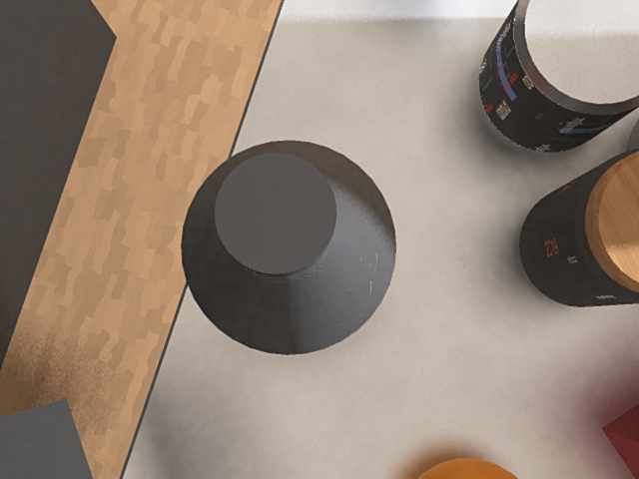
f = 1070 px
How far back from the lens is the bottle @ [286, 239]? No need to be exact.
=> 26 centimetres
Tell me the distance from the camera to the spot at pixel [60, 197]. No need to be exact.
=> 134 centimetres
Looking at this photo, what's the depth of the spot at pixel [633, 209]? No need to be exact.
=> 42 centimetres
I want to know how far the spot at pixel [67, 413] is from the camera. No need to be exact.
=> 47 centimetres
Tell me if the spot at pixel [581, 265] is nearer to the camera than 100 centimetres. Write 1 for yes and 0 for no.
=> 1
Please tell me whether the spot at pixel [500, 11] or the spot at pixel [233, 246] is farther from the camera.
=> The spot at pixel [500, 11]
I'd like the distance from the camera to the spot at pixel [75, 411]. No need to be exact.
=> 132 centimetres
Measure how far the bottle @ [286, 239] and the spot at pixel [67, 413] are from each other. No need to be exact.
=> 24 centimetres
